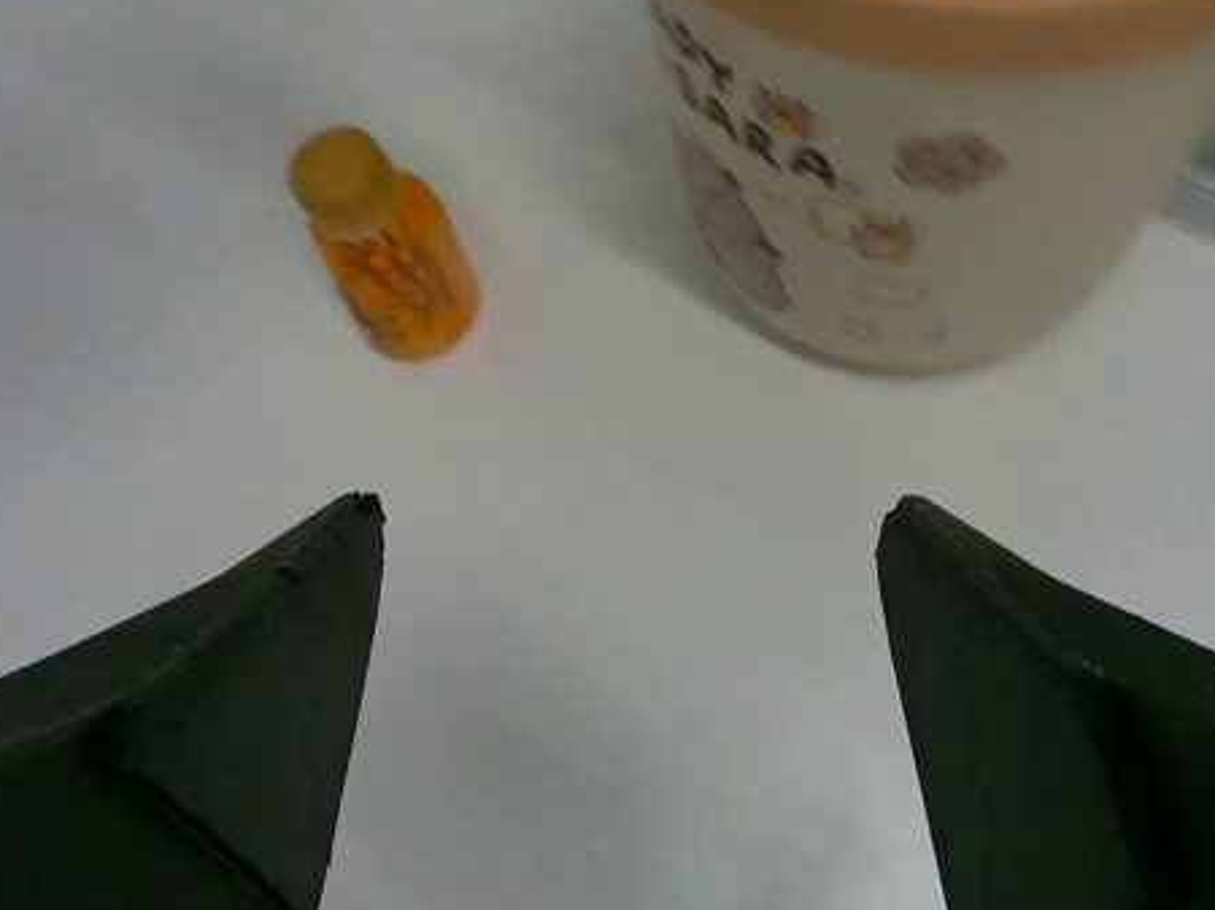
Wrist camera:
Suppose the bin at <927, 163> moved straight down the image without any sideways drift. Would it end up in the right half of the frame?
yes
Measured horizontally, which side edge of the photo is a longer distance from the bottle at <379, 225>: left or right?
right
